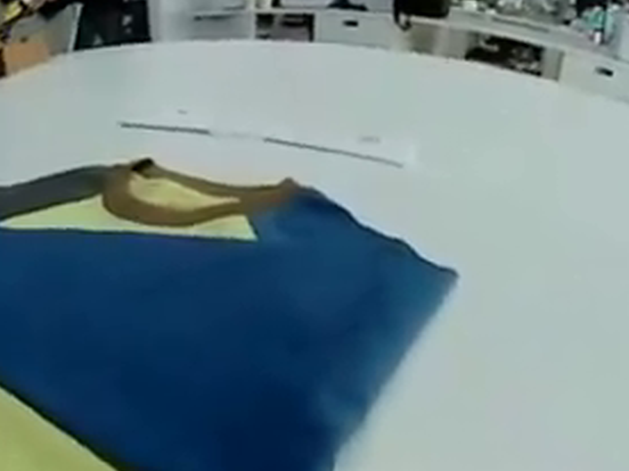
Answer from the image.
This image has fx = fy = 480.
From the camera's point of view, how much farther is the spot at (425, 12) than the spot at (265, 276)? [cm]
177.2 cm.
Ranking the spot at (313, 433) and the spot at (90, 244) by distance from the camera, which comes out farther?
The spot at (90, 244).
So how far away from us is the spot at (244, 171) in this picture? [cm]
32.7 cm.
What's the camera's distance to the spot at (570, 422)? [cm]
14.1 cm.
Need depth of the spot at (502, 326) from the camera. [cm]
18.7 cm.
